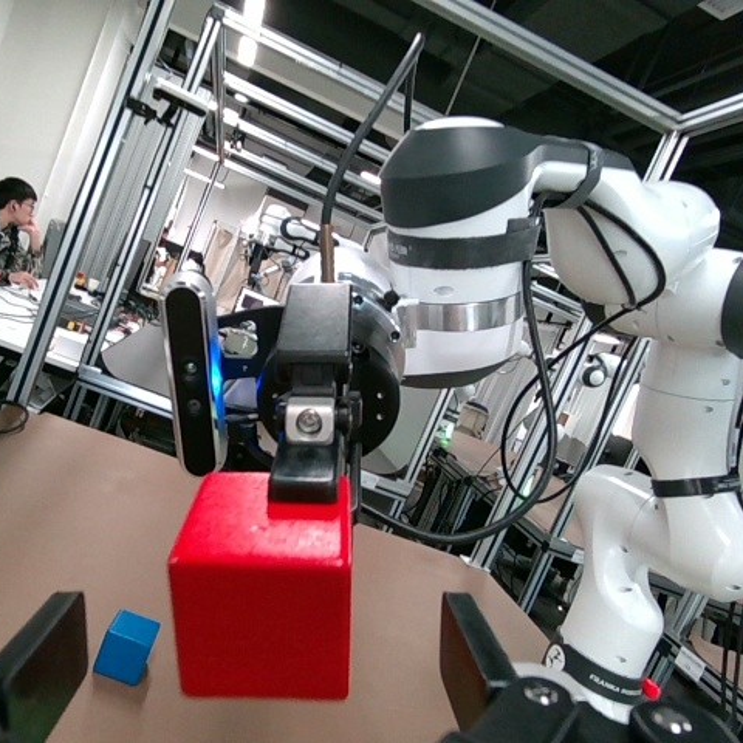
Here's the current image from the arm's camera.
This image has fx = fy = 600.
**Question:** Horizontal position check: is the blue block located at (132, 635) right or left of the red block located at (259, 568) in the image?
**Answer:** left

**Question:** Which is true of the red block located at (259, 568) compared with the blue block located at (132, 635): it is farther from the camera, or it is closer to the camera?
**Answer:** closer

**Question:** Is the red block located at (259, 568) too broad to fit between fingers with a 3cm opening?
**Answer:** yes

